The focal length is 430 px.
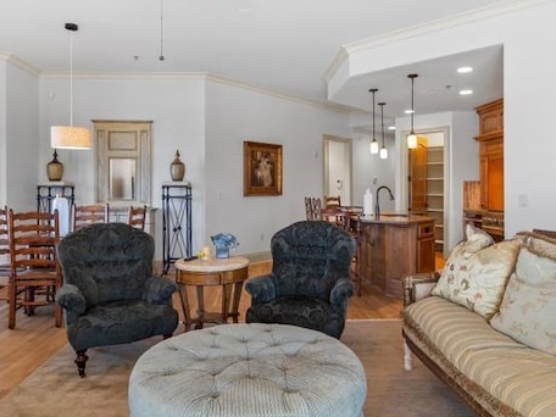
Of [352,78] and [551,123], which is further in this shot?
[352,78]

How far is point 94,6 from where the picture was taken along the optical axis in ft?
13.0

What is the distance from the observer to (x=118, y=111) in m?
6.18

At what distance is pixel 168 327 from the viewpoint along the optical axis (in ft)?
10.2

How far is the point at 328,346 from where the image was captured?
2084 mm

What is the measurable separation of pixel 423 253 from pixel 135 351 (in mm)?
3378

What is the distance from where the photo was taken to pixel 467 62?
4511 millimetres

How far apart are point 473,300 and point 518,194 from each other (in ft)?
5.87

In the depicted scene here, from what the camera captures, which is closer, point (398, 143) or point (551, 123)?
point (551, 123)

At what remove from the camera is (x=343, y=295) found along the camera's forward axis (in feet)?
9.83

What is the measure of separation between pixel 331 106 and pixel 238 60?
10.8 feet

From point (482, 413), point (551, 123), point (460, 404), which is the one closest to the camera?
point (482, 413)

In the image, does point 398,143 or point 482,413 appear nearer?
point 482,413

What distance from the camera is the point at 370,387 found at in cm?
277

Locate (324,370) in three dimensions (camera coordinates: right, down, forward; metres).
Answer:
(0.19, 0.67, 1.82)

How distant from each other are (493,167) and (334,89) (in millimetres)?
2786

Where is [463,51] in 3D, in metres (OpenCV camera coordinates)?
(1.81, -1.53, 4.20)

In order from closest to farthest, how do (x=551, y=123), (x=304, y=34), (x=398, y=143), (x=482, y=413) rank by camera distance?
1. (x=482, y=413)
2. (x=551, y=123)
3. (x=304, y=34)
4. (x=398, y=143)

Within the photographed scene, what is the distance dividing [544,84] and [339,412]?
11.5 feet

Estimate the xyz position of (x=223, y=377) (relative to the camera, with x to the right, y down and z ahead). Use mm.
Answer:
(-223, 690, 1780)

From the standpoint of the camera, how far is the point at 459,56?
432 centimetres

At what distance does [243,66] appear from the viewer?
5.83 metres

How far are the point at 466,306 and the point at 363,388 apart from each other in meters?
1.17
